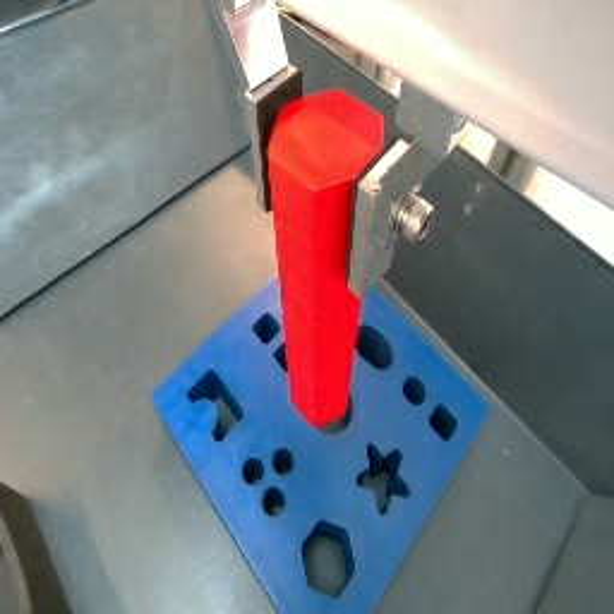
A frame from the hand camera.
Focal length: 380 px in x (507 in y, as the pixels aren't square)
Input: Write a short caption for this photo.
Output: A gripper holds a long, many-sided peg upright above a board of shaped holes.
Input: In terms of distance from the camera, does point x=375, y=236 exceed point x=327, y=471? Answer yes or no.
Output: no
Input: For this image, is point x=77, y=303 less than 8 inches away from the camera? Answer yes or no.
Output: no
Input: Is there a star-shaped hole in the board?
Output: Yes, the board has a star-shaped hole.
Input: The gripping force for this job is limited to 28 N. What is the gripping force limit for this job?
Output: The gripping force limit is 28 N.
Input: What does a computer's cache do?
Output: It keeps recently or often used data close at hand so the computer can get to it faster.
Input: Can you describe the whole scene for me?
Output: Two metal gripper fingers hold a tall red peg over a blue board with holes of various shapes. The board lies on a grey surface, with upright grey panels around it. Part of a dark curved object shows at the lower left.
